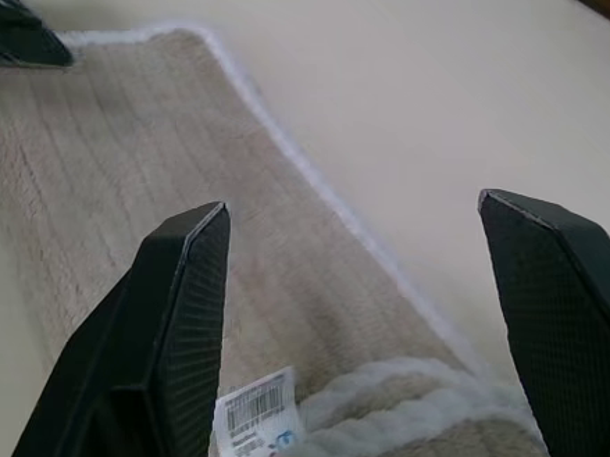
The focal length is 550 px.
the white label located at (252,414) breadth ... 0.023 m
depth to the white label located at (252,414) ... 0.148 m
